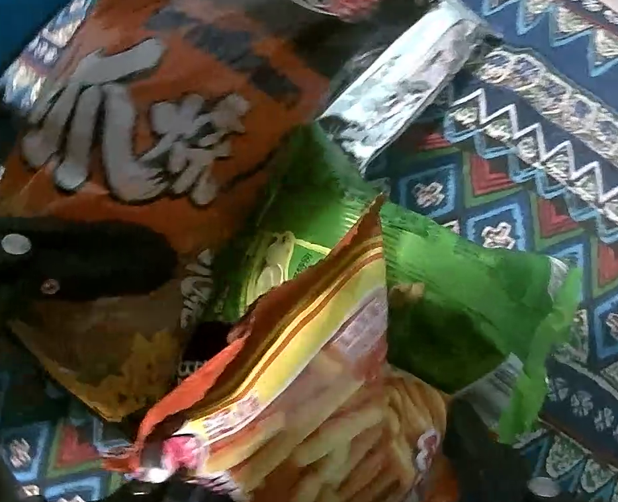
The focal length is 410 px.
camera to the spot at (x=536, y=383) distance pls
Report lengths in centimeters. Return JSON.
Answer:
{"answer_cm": 11.3}
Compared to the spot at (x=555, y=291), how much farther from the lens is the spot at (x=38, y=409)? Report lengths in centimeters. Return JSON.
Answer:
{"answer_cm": 2.9}
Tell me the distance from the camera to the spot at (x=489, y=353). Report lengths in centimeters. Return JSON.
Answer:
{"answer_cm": 10.8}
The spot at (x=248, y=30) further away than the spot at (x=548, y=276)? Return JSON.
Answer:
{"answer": false}
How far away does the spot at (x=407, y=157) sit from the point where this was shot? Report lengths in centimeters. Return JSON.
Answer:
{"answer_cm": 18.0}
